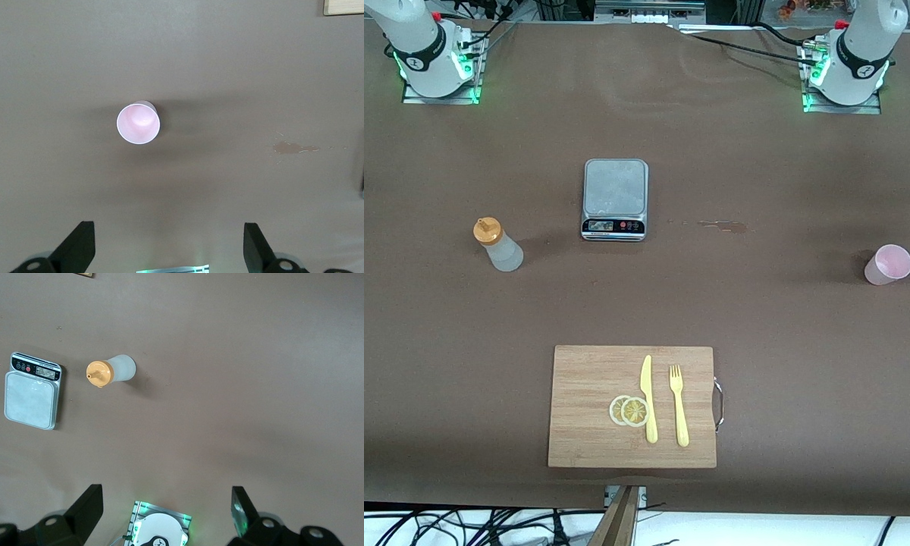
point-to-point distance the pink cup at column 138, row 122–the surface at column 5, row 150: 29.2 cm.
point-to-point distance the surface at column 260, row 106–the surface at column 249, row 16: 18.3 cm.
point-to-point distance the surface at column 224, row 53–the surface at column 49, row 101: 36.7 cm.
